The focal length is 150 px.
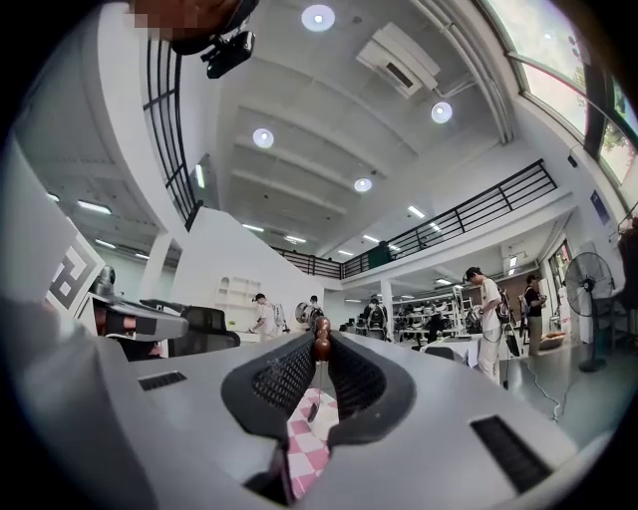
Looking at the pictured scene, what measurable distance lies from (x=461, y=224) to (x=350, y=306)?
7.28 meters

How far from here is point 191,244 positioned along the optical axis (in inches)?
125.98

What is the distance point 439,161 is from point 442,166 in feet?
0.77

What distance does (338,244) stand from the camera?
28.724 ft

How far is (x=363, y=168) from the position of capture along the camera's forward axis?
549.8cm

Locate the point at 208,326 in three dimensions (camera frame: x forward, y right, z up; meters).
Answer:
(0.876, -0.823, -0.504)

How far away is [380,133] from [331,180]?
107.40 inches

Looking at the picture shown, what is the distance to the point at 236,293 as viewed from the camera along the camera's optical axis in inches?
134.22

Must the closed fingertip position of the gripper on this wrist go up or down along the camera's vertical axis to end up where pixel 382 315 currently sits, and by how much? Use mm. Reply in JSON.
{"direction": "down", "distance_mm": 1172}

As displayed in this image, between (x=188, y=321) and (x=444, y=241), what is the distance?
4819mm

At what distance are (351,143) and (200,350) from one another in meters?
6.21

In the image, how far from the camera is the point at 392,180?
5.61 metres

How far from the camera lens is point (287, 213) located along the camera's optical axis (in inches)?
314.75

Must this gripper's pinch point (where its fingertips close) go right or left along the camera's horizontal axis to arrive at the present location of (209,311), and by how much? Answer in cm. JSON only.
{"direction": "left", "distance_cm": 82.8}

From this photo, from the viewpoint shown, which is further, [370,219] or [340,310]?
[340,310]

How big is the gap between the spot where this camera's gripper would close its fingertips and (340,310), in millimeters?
8947

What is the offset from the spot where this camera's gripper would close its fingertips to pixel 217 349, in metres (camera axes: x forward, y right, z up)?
(0.723, -0.730, -0.597)

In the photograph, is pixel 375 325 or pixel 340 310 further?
pixel 340 310

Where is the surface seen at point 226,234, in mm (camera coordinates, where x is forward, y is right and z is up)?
(3749, -2674, 603)

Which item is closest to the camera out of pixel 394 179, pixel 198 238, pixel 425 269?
pixel 198 238

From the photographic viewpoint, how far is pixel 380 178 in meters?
5.94

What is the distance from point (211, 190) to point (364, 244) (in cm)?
857.2

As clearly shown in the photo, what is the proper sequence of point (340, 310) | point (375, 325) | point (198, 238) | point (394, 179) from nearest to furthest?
1. point (375, 325)
2. point (198, 238)
3. point (394, 179)
4. point (340, 310)

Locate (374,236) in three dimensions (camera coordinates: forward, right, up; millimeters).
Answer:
(8542, 2988, 1155)

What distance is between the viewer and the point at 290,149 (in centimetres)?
484.0

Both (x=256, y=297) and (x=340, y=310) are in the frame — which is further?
(x=340, y=310)

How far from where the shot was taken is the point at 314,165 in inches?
215.75
